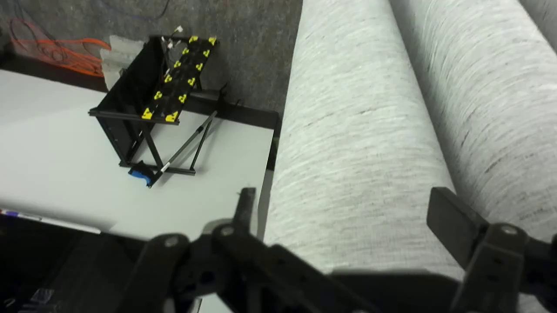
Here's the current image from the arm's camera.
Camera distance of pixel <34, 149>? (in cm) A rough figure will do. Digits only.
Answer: 183
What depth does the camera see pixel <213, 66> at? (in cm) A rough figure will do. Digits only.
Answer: 206
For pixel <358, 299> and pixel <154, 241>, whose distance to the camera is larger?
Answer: pixel <154, 241>
